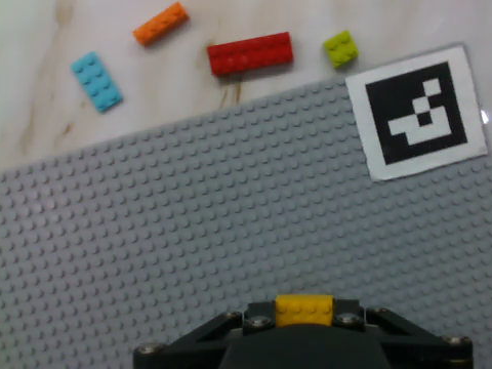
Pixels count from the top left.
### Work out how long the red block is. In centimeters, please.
4.7

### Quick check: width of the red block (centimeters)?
1.6

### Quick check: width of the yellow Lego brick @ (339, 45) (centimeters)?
1.6

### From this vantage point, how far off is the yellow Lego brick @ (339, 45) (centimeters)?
26.8

